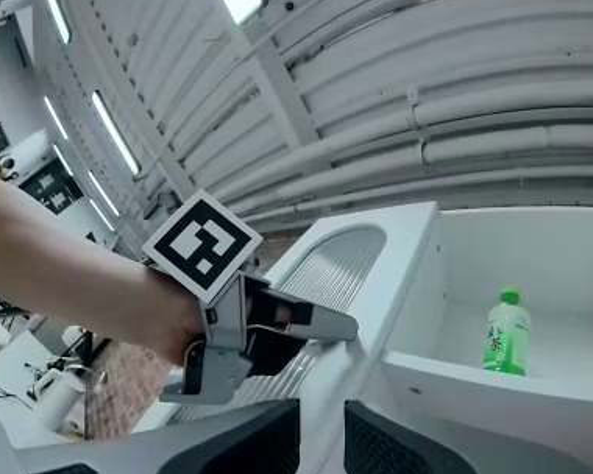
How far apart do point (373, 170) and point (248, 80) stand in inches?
48.20

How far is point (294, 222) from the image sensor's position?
1805 mm

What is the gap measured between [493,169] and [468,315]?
737 mm

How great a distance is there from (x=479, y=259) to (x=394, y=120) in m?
0.739

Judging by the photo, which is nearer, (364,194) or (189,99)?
(364,194)

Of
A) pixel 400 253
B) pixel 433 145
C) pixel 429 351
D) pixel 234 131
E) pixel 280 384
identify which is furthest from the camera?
pixel 234 131

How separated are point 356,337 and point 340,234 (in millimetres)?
297

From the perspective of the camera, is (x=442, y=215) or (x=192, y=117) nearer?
(x=442, y=215)

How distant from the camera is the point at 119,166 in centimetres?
383.3

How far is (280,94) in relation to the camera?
1.388 m

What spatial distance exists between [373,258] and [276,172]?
1.231 meters

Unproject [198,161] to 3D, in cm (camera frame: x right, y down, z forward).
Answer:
(-107.7, -85.4, 257.7)

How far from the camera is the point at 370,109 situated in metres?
1.302

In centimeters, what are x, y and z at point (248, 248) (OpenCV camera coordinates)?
(-3.5, 0.8, 17.3)

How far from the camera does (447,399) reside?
0.182m

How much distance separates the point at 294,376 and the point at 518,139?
1.013m

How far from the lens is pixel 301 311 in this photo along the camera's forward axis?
0.187m

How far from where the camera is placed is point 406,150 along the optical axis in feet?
3.145

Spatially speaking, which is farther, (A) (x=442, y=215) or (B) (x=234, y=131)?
(B) (x=234, y=131)

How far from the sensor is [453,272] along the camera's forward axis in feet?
1.419

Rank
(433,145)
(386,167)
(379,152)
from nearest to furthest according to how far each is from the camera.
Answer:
(433,145), (386,167), (379,152)

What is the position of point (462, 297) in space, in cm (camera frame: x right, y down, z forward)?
(37.3, 12.4, 43.9)

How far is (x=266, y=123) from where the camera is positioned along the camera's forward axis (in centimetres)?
178.8
